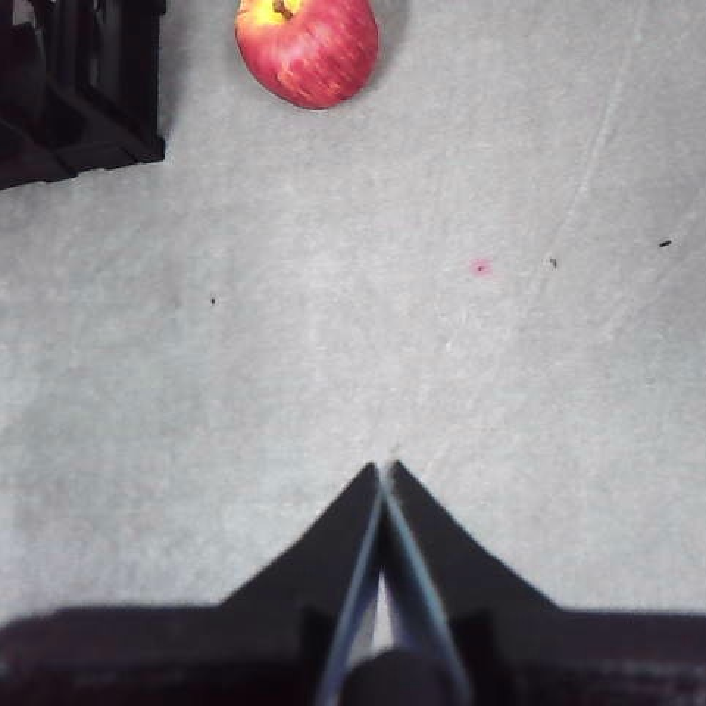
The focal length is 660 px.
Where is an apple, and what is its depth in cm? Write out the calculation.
Position in the image: (309, 49)
Opposite edges: (240, 55), (377, 55)
Span in pixels = 377 - 240 = 137 px
Real span ≈ 7.4 cm
Distance from the camera = focal length × real span / span in pixels = 660 × 7.4 / 137 = 35.6 cm
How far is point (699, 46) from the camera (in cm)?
34.2
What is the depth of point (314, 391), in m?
0.371
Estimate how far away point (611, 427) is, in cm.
32.3
